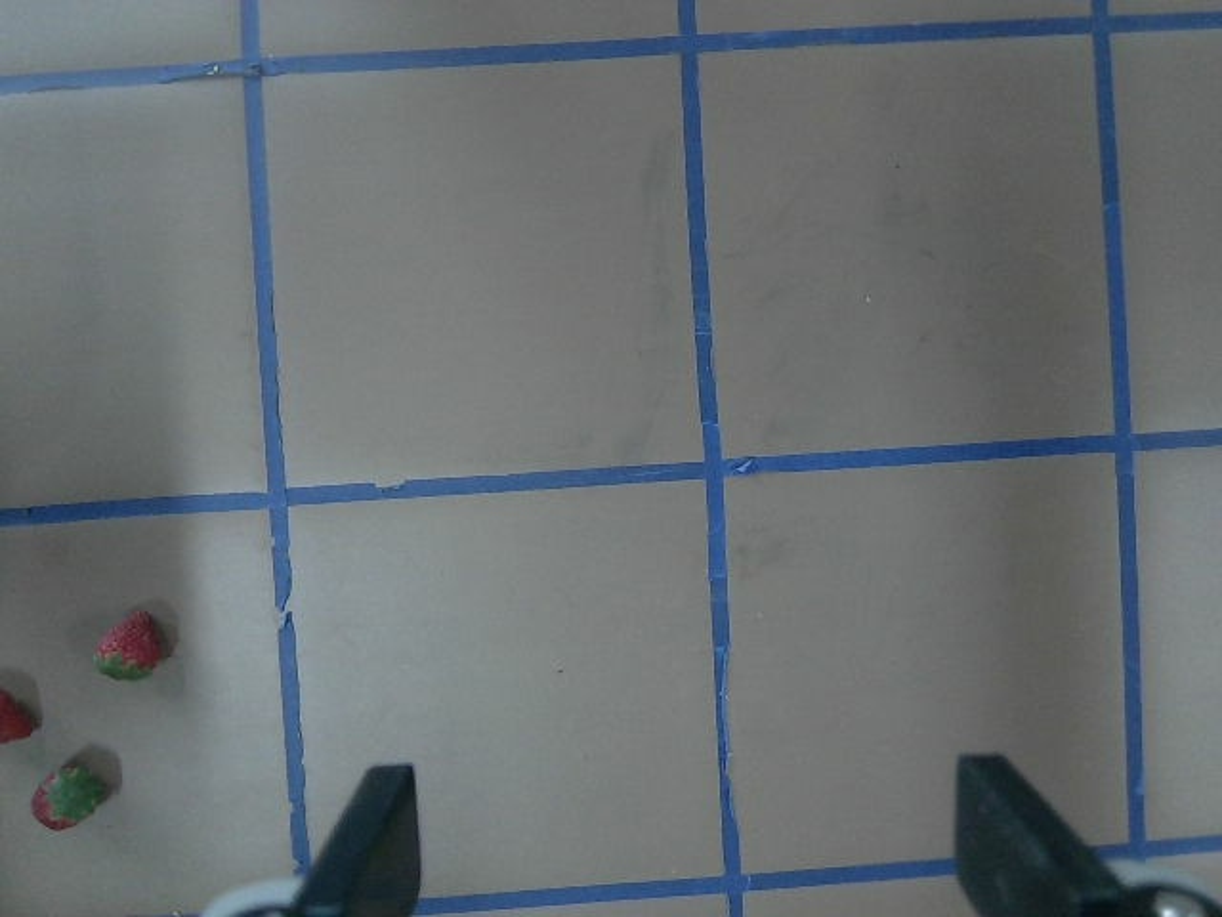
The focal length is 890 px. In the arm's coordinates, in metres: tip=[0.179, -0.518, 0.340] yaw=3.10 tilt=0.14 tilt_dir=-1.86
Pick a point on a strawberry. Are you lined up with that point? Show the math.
Strawberry: at (128, 650)
Where the gripper would land: (621, 586)
Error right in the picture ≈ -0.261 m
Error up in the picture ≈ -0.025 m
Picture right, in the arm's axes = (cos(yaw), sin(yaw)) = (cos(3.10), sin(3.10)) = (-0.999, 0.042)
Picture up, in the arm's axes = (-sin(yaw), cos(yaw)) = (-0.042, -0.999)
Move = error right × picture right + error up × picture up = -0.261 × (-0.999, 0.042) + (-0.025) × (-0.042, -0.999) = (0.262, 0.014) m
Target = tip + move = (0.179, -0.518) + (0.262, 0.014) = (0.441, -0.504) m
Length of the move = √(0.262² + 0.014²) = 0.262 m
Lined up (within 0.02 m)? 0.262 ≥ 0.02, so no
